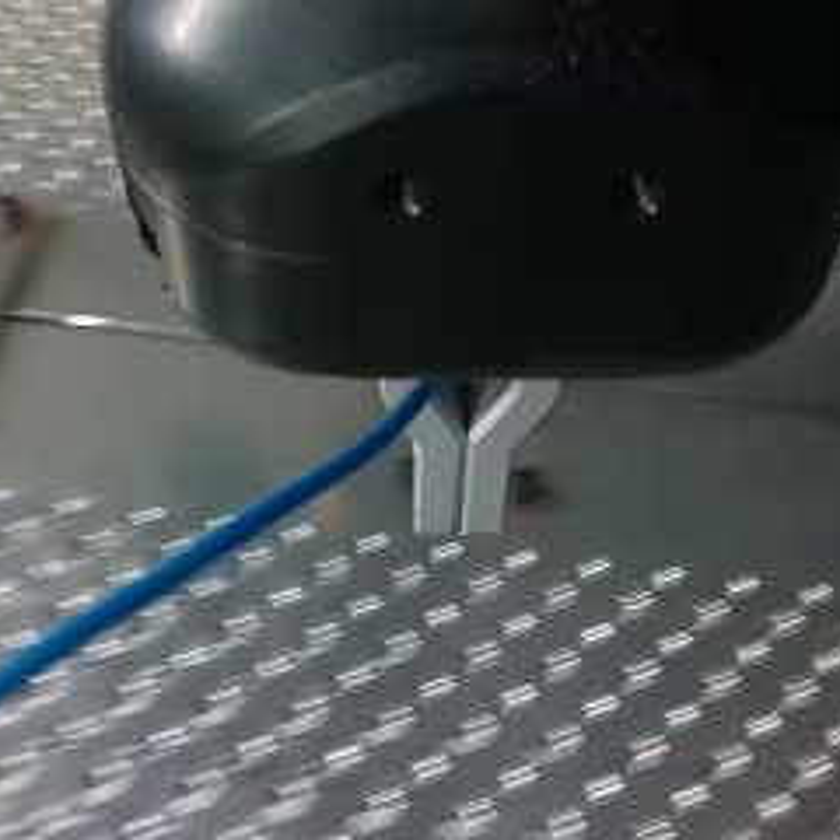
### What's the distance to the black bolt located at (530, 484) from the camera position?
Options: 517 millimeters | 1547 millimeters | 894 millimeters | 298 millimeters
298 millimeters

